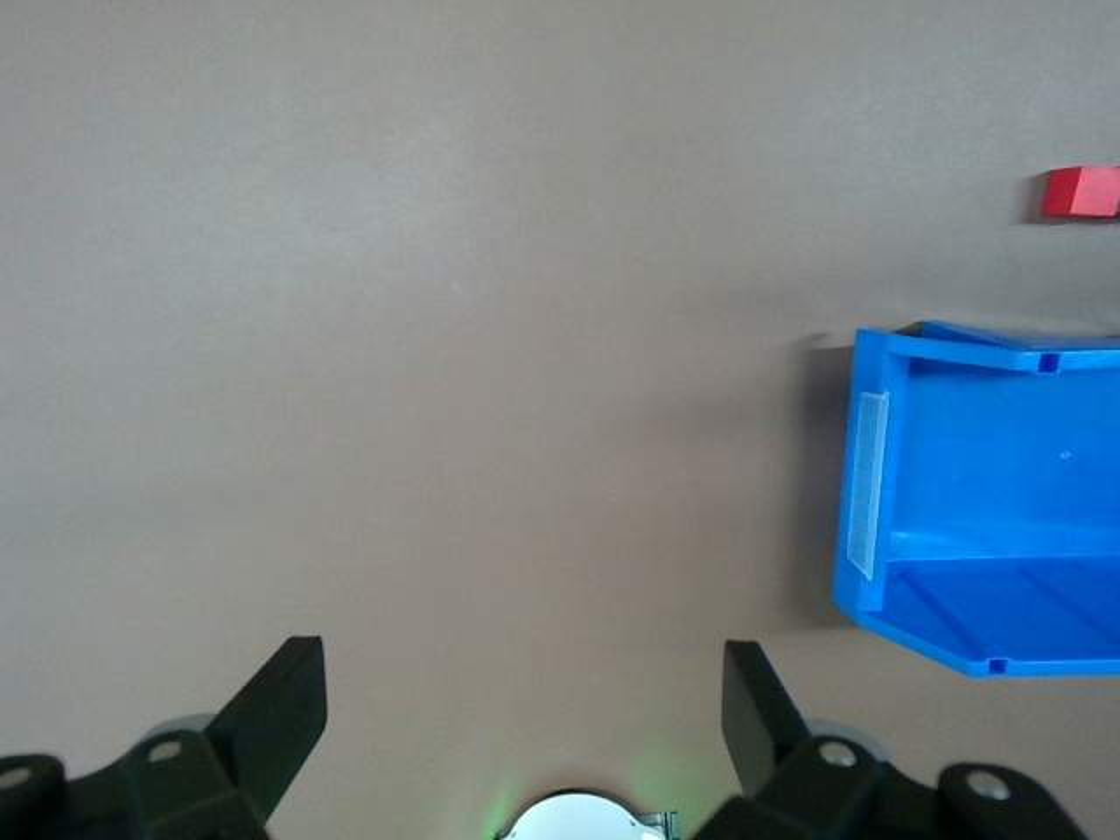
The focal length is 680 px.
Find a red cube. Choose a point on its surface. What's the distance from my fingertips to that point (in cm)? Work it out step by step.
Where the fingertips would meet: at (522, 683), depth ≈ 16.4 cm
Red cube: at (1084, 191), depth ≈ 51.8 cm
Forward = object depth - fingertip depth = 51.8 - 16.4 = 35.4 cm
Right of the fingertips ≈ 41.0 cm
Down from the fingertips ≈ -24.4 cm
Total distance = sqrt(forward^2 + right^2 + down^2) = sqrt(35.4^2 + 41.0^2 + (-24.4)^2) = 59.4 cm
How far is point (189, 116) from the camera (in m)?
0.541
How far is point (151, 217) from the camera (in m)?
0.562
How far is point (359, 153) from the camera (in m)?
0.545
